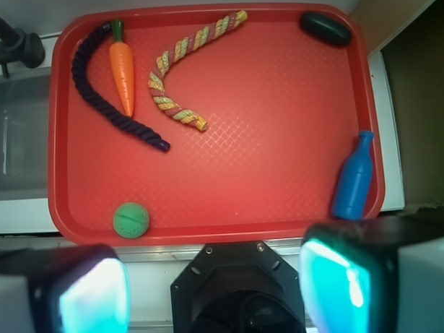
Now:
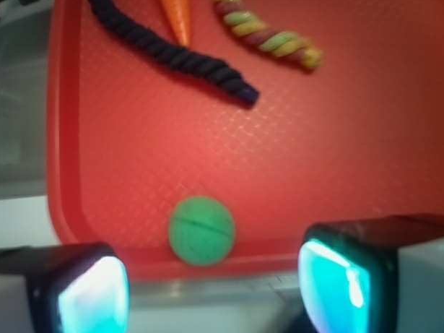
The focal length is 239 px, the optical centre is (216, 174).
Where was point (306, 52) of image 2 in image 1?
[197, 122]
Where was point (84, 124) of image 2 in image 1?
[70, 157]
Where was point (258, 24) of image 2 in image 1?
[172, 104]
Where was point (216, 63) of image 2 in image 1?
[145, 129]
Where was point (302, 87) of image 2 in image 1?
[196, 141]
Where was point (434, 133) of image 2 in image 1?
[277, 170]
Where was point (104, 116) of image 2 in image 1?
[82, 153]
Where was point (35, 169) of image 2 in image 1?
[40, 182]
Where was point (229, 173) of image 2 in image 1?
[152, 190]
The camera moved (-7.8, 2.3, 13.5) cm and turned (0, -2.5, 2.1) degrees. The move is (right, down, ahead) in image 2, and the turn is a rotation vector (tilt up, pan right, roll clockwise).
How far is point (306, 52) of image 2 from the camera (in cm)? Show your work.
Same point in image 1: (197, 122)
Lens distortion: small
With the camera's turn undone = (197, 122) rotated by (0, 2.5, -2.1) degrees = (206, 123)
Shift in x = 206 − 306 = -100 px
Pixels from centre = 206 − 216 = -10 px
Depth = (focal length × move right − pixels from centre × move ahead) ÷ shift = (239 × (-7.8) − (-10) × 13.5) ÷ (-100) = (-1864.2 − (-135)) ÷ (-100) = -1729.2 ÷ (-100) = 17.3 cm
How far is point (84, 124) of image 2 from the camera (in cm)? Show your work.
Same point in image 1: (70, 157)
Lens distortion: small
With the camera's turn undone = (70, 157) rotated by (0, 2.5, -2.1) degrees = (83, 162)
Shift in y = 162 − 124 = 38 px
Pixels from centre = 162 − 174 = -12 px
Depth = (focal length × move down − pixels from centre × move ahead) ÷ shift = (239 × 2.3 − (-12) × 13.5) ÷ 38 = (549.7 − (-162)) ÷ 38 = 711.7 ÷ 38 = 18.7 cm
